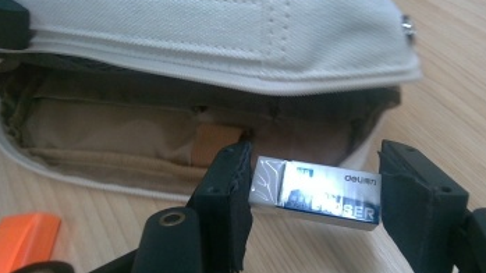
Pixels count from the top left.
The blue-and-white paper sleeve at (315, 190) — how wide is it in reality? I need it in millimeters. About 13 mm across.
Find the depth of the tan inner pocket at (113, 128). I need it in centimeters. It's 16.9 cm away.
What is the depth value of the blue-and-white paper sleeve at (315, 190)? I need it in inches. 3.3 in or so.
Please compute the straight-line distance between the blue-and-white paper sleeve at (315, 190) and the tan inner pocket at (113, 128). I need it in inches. Just about 5.4 in.
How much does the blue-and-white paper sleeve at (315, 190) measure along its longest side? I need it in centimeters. It's 2.7 cm long.
